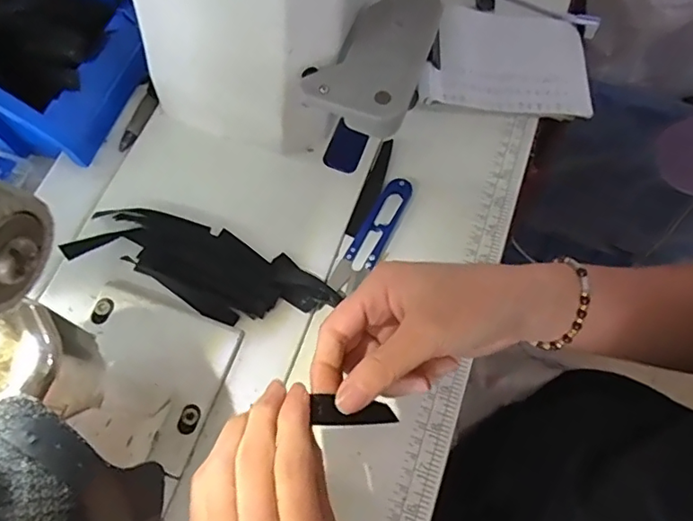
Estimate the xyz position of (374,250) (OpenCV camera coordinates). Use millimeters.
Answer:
(21, -8, 408)

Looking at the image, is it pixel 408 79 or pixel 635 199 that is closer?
pixel 408 79

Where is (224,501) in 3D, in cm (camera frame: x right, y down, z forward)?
(-5.1, 10.1, 22.8)

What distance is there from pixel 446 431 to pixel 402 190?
0.182 metres

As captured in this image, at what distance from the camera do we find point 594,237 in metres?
0.892

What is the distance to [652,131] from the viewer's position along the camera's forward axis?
2.208 ft

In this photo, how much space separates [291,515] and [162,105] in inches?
13.05

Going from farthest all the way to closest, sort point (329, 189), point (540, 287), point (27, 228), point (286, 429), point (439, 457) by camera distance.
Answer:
1. point (329, 189)
2. point (439, 457)
3. point (540, 287)
4. point (286, 429)
5. point (27, 228)

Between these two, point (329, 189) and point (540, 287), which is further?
point (329, 189)

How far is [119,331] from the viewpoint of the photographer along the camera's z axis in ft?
1.195

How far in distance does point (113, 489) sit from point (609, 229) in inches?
32.31

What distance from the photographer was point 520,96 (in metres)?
0.456

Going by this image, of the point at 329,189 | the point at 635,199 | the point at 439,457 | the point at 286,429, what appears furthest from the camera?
the point at 635,199

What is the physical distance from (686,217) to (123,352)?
730mm

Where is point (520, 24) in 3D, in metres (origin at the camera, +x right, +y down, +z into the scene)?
(0.157, -0.212, 0.493)

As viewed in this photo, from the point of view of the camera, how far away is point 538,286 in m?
0.300

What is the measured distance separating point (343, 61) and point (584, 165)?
488mm

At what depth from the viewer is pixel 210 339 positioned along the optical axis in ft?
1.207

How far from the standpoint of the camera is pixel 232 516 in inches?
8.91

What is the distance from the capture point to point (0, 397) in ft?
0.612

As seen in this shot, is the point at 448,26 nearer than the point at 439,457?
No

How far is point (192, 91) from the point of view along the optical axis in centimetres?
40.4
